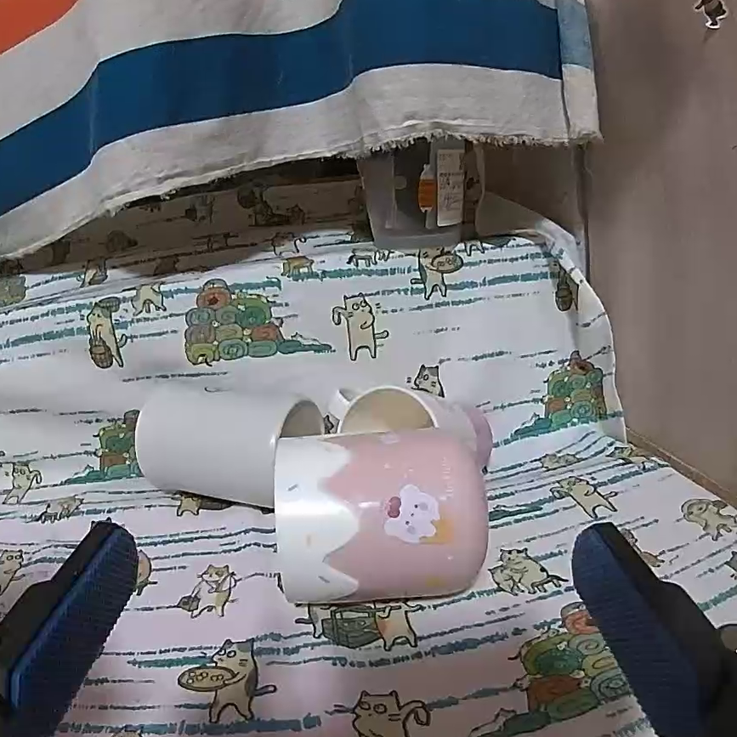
Which of the pink-and-white cup seen at <378, 516> or the white cup seen at <208, 444> could the wrist camera touch with a shorter straight move?
the pink-and-white cup
If an outpainting tool extended the scene outward past the pink-and-white cup seen at <378, 516>, away from the white cup seen at <208, 444>, which border would grow, right or left?
right
To guard the pink-and-white cup seen at <378, 516> against a sideways collision with the white cup seen at <208, 444>, on which side of the pink-and-white cup seen at <378, 516> should a bumper go, right or left?
left
